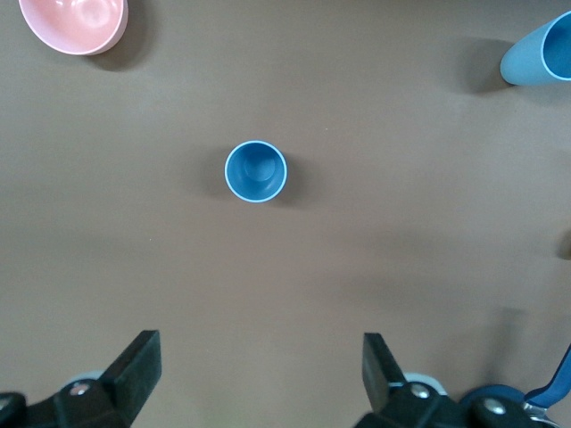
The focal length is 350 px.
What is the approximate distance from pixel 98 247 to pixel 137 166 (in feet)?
0.512

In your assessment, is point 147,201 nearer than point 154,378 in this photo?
No

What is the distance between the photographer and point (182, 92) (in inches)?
20.48

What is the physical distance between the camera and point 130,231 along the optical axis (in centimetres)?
56.7

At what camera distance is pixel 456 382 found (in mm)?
620

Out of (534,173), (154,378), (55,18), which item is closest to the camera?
(154,378)

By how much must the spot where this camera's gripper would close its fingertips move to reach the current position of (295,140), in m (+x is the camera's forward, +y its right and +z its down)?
(0.370, 0.023, -0.176)

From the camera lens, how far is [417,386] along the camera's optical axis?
106 mm

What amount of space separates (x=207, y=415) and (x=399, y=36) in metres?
0.723

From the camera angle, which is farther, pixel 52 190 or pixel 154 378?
pixel 52 190

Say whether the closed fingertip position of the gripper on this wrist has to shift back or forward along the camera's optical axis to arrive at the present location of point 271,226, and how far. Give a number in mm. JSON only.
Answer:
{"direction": "forward", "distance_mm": 399}

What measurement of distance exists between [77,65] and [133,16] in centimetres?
11.3

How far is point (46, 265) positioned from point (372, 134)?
0.581 m

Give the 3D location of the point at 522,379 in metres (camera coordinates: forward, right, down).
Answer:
(0.618, 0.424, 0.297)

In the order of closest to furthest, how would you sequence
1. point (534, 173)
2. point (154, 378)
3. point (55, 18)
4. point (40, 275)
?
point (154, 378)
point (55, 18)
point (534, 173)
point (40, 275)

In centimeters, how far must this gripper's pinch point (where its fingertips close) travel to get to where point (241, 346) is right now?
48.3

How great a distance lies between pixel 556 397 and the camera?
52.4cm

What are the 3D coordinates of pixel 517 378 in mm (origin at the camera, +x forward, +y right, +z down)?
(618, 416, 295)

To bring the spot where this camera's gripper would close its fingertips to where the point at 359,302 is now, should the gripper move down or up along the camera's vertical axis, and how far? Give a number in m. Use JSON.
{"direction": "down", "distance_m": 0.090}

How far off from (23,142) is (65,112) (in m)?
0.085

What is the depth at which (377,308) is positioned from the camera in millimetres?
592

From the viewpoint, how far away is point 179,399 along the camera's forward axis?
634 mm

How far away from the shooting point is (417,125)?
0.527m

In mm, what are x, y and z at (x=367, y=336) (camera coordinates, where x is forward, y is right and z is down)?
(141, 32, 50)

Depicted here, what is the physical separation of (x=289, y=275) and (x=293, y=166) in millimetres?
183

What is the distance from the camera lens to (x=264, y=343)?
23.94 inches

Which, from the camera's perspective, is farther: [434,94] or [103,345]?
[103,345]
